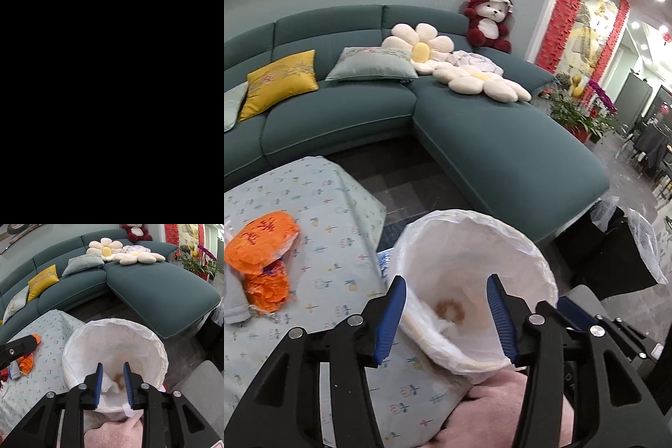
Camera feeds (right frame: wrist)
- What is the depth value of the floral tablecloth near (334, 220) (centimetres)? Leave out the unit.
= 32.2
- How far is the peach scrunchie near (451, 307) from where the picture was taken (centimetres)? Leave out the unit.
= 49.7
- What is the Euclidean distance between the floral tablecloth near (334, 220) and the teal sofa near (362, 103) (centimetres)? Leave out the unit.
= 65.2
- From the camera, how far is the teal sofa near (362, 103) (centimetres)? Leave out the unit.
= 72.0
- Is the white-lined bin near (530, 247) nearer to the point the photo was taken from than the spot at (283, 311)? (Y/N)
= N
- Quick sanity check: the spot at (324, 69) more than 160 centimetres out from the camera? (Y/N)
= N
